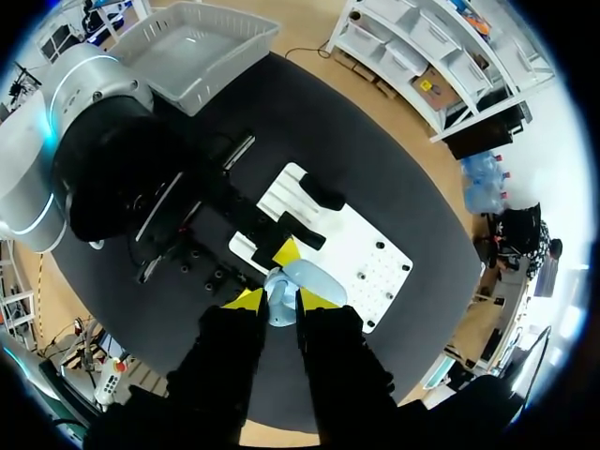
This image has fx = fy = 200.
Question: Now determine: pixel x=172, y=225 or pixel x=190, y=143, which is farther from the camera? Answer in a sentence.
Answer: It would be pixel x=190, y=143.

Question: Which is farther out, pixel x=189, y=310 or pixel x=406, y=70? Tell me briefly.
Answer: Pixel x=406, y=70, I'd say.

Question: Does pixel x=333, y=78 appear closer to the camera than pixel x=154, y=345 in this picture?
Answer: No

Question: Is pixel x=283, y=335 at less than 50 cm from the camera?
Answer: Yes

Question: dist pixel x=406, y=70 to pixel x=172, y=225? Give it in cm. Answer in a sentence.
Answer: That's roughly 155.7 cm.

